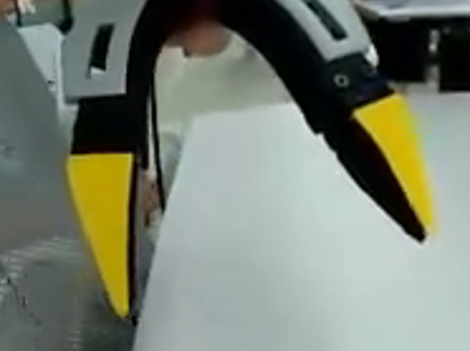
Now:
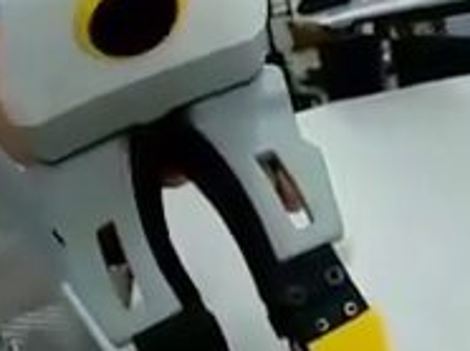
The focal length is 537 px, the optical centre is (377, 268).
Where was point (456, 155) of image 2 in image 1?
out of view
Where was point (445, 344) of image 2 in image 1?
out of view
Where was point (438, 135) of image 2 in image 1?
out of view
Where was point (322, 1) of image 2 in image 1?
out of view
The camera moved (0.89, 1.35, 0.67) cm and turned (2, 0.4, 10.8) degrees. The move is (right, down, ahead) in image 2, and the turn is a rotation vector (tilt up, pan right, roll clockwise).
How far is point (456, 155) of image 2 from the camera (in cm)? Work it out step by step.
Match in image 1: out of view, so can't triangulate
Depth by eye ~ 39.2 cm
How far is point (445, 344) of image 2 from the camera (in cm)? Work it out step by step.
Match in image 1: out of view, so can't triangulate
Depth by eye ~ 21.5 cm
